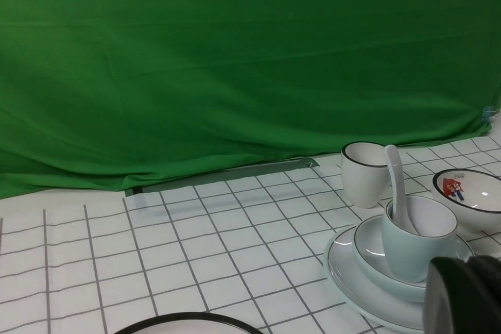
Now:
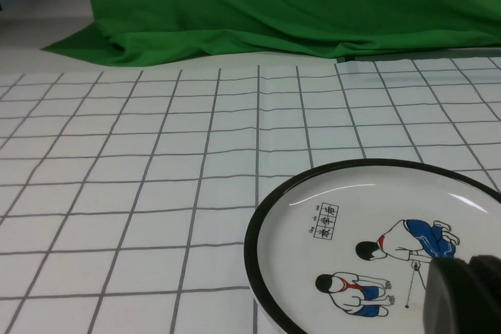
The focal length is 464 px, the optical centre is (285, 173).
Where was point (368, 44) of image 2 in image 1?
[153, 174]
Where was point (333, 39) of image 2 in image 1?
[119, 173]
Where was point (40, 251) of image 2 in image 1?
out of view
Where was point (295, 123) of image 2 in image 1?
[87, 278]
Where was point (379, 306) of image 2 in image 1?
out of view
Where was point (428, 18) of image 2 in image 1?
[203, 146]
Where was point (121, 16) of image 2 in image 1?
out of view
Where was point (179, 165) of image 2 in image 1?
out of view
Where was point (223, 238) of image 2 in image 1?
out of view
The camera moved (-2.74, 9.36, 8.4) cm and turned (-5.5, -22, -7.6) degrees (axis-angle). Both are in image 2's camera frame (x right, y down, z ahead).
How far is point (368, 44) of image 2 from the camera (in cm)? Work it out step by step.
Match in image 1: (153, 174)
Lens distortion: small
With the camera's turn undone = (153, 174) rotated by (5.5, 22, 7.6) degrees = (338, 124)
Shift in y = 124 - 44 = 80 px
Pixels from centre = 124 - 173 = -49 px
Depth = (focal length * move down - pixels from centre * move ahead) / shift = (464 * 9.36 - (-49) * 8.4) / 80 = (4343.04 - (-411.6)) / 80 = 4754.64 / 80 = 59.4 cm
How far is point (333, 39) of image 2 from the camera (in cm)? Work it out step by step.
Match in image 1: (119, 173)
Lens distortion: small
With the camera's turn undone = (119, 173) rotated by (5.5, 22, 7.6) degrees = (307, 120)
Shift in y = 120 - 39 = 81 px
Pixels from centre = 120 - 173 = -53 px
Depth = (focal length * move down - pixels from centre * move ahead) / shift = (464 * 9.36 - (-53) * 8.4) / 81 = (4343.04 - (-445.2)) / 81 = 4788.24 / 81 = 59.1 cm
